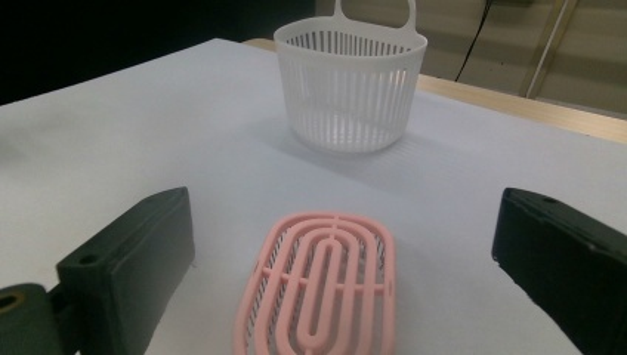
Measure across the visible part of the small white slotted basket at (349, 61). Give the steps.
Physical span ~ 12.0 cm
Opposite edges: (281, 76), (417, 76)
Span in pixels = 417 - 281 = 136 px
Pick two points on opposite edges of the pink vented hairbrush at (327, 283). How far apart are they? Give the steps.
Physical span ~ 7.1 cm
Opposite edges: (249, 283), (394, 283)
Span in pixels = 394 - 249 = 145 px
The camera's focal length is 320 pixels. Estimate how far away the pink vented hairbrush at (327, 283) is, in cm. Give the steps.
Distance = focal length * physical span / span in pixels = 320 * 7.1 / 145 = 15.7 cm
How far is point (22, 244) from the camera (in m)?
0.234
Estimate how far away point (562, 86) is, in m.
1.220
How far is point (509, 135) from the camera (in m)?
0.314
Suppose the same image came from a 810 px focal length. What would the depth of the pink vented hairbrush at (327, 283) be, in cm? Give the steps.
Distance = focal length * physical span / span in pixels = 810 * 7.1 / 145 = 39.7 cm
